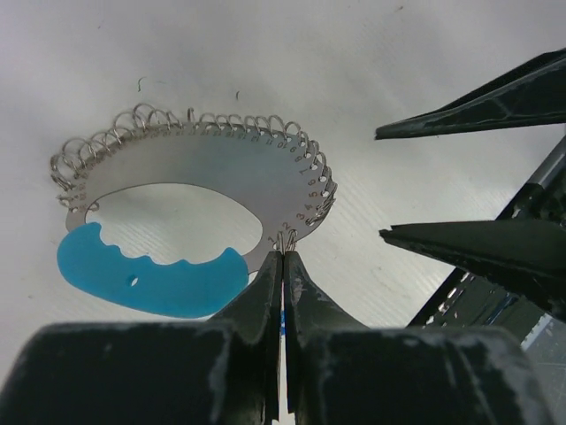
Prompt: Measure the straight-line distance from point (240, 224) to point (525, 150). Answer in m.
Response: 0.281

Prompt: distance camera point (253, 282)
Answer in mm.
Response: 104

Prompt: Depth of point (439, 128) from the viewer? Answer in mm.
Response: 130

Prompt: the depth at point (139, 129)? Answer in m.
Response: 0.235

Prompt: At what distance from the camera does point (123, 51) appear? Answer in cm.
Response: 22.8

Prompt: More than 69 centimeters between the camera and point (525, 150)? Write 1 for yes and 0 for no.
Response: 0

